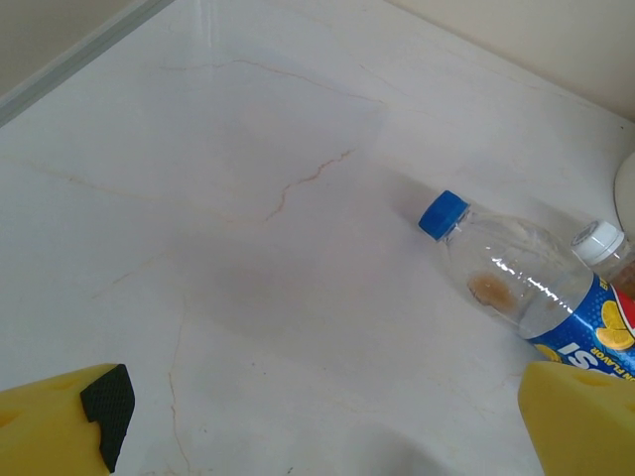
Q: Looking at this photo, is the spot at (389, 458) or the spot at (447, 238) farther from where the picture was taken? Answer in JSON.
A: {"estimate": "spot at (447, 238)"}
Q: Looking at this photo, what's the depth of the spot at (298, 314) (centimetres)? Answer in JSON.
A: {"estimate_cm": 22.9}
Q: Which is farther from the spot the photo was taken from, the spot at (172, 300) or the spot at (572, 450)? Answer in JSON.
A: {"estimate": "spot at (172, 300)"}
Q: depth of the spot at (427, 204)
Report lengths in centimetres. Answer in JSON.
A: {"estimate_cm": 29.0}
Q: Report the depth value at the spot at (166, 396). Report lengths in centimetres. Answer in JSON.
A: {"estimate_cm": 19.4}
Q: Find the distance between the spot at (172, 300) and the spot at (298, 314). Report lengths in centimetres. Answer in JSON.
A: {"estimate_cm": 7.1}
